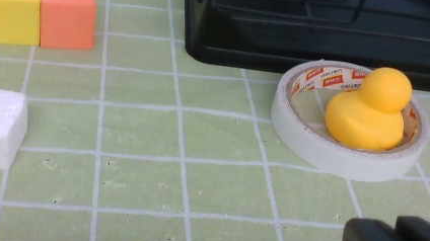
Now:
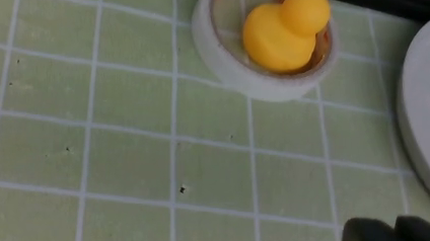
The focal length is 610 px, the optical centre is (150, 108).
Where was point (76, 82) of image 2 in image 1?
[168, 177]
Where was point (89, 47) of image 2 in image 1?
[175, 146]
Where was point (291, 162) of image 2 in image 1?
hidden
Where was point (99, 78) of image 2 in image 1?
[190, 172]
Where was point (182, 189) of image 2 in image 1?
out of view
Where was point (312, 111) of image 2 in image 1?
[419, 188]
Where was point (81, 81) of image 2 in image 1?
[173, 176]
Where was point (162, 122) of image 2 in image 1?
[262, 207]
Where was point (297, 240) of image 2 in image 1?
out of view
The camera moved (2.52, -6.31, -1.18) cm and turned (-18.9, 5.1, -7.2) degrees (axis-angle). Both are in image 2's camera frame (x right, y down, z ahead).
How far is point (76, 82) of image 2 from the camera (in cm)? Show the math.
Match in image 1: (168, 177)
Lens distortion: small
Corrected for the turn = (168, 177) rotated by (18.9, -5.1, 7.2) degrees = (117, -28)
Shift in y = -28 - 82 = -110 px
Pixels from centre = -28 - 108 = -136 px
Depth = (focal length * move down - pixels from centre * move ahead) / shift = (610 * (-6.31) - (-136) * (-1.18)) / (-110) = (-3849.1 - 160.48) / (-110) = -4009.58 / (-110) = 36.5 cm
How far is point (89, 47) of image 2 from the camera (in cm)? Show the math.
Match in image 1: (175, 146)
Lens distortion: small
Corrected for the turn = (175, 146) rotated by (18.9, -5.1, 7.2) degrees = (128, -59)
Shift in y = -59 - 47 = -106 px
Pixels from centre = -59 - 108 = -167 px
Depth = (focal length * move down - pixels from centre * move ahead) / shift = (610 * (-6.31) - (-167) * (-1.18)) / (-106) = (-3849.1 - 197.06) / (-106) = -4046.16 / (-106) = 38.2 cm
